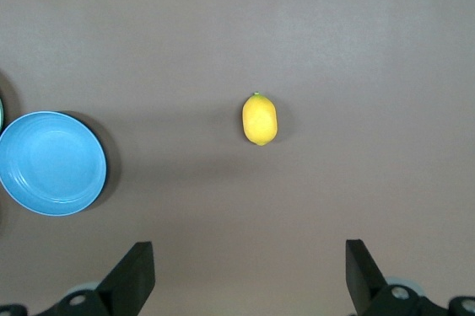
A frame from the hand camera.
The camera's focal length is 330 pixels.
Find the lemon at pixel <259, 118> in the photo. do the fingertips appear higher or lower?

lower

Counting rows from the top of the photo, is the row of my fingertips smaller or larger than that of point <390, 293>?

smaller

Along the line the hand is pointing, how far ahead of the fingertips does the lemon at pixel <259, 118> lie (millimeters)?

386

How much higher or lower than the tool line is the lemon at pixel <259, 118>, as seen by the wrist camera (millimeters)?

28 up

